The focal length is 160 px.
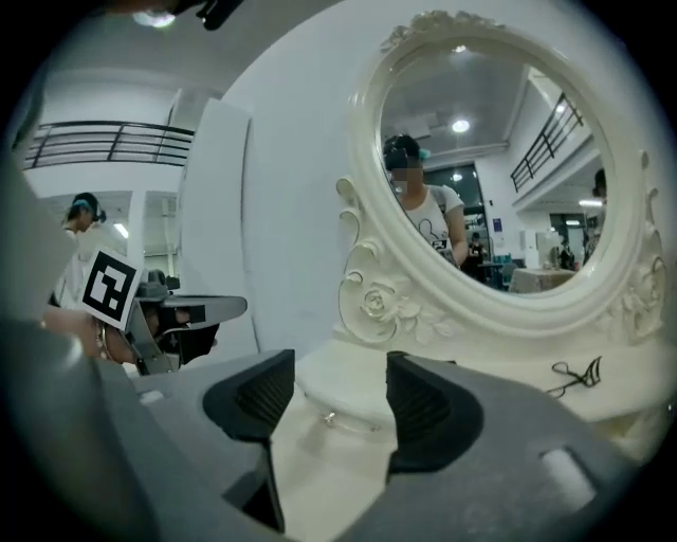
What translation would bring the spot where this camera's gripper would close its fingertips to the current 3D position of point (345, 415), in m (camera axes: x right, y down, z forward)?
(0.014, 0.147, 0.071)

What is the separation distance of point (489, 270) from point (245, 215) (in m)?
0.801

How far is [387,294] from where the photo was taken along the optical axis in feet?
0.817

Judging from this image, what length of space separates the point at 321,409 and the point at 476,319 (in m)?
0.272

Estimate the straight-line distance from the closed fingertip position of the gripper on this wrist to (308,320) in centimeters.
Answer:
35.1

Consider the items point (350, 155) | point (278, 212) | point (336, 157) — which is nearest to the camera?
point (350, 155)

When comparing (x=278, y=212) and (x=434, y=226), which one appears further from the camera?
(x=278, y=212)

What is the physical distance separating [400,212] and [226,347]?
0.776 metres

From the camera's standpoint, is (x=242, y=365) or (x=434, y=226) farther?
(x=434, y=226)

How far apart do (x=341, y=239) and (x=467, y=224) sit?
9.52 inches

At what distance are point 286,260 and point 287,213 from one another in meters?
0.143

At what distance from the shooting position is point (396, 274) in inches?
9.74

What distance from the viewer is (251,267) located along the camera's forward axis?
615 mm

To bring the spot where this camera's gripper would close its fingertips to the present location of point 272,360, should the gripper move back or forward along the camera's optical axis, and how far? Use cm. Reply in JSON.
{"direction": "back", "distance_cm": 2.2}

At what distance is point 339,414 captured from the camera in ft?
0.606

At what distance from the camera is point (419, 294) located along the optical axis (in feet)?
0.757

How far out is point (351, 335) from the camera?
311 mm

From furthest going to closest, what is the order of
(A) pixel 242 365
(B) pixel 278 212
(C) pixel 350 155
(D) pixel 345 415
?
(B) pixel 278 212
(C) pixel 350 155
(D) pixel 345 415
(A) pixel 242 365

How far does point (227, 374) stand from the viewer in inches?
2.36

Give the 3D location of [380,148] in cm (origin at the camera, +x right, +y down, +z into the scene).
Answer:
(7.0, -21.3, 23.5)

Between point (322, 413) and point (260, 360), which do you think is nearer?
point (260, 360)

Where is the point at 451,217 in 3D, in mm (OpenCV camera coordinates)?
(169, -82, 209)

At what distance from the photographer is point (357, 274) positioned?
289mm

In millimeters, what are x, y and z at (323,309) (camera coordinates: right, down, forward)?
(-44, 98, 399)

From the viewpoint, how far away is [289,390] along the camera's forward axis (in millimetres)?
94

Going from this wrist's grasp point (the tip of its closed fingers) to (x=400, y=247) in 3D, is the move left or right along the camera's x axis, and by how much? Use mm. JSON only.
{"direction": "right", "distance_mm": 96}

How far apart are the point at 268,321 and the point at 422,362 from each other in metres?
0.613
